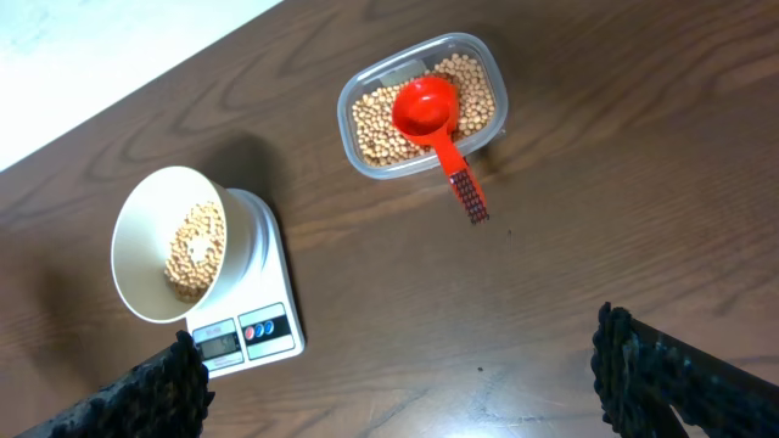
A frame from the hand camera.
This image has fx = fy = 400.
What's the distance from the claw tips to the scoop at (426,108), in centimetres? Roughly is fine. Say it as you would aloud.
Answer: thirty-three centimetres
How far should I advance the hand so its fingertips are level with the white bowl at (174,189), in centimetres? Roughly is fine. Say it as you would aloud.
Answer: thirty-six centimetres
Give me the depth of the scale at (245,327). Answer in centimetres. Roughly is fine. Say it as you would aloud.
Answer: forty-seven centimetres
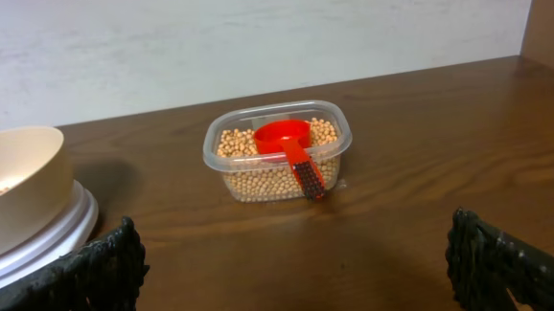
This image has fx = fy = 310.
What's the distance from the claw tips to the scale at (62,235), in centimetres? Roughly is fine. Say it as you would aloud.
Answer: thirty-one centimetres
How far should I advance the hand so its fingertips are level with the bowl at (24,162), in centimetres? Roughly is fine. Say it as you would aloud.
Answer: twenty-four centimetres
